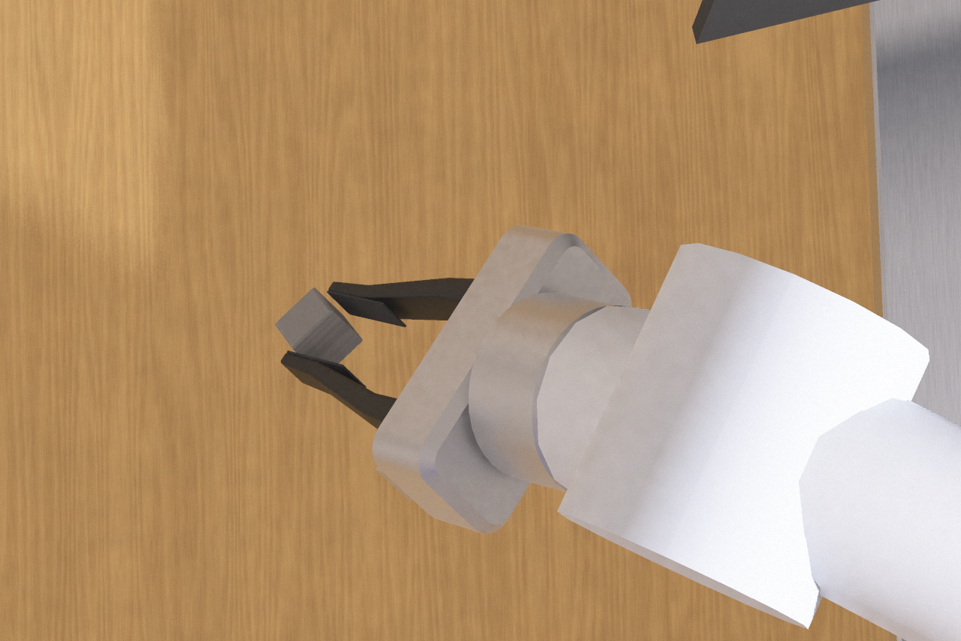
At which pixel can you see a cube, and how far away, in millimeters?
(318,329), 1100 millimeters

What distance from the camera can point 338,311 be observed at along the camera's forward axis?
3.675 ft

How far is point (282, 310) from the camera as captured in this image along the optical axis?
6.264ft

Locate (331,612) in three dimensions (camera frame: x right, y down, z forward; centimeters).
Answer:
(-10.9, 21.4, 188.7)

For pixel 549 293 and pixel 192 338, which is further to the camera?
pixel 192 338

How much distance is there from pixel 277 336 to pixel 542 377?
0.969 m

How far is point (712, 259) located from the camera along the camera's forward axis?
90.0cm

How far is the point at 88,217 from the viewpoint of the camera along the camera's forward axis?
191.6 cm

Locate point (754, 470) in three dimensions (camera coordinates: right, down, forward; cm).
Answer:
(9.3, 5.1, 87.5)

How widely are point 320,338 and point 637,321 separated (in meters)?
0.200

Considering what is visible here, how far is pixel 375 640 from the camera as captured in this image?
6.186ft

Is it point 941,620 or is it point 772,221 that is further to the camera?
point 772,221

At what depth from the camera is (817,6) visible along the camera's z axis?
113.0 centimetres

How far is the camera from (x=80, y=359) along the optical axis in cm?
190.6

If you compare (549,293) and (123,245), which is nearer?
(549,293)

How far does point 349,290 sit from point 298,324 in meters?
0.026

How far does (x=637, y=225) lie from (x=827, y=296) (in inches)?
40.83

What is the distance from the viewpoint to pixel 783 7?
111.4 cm
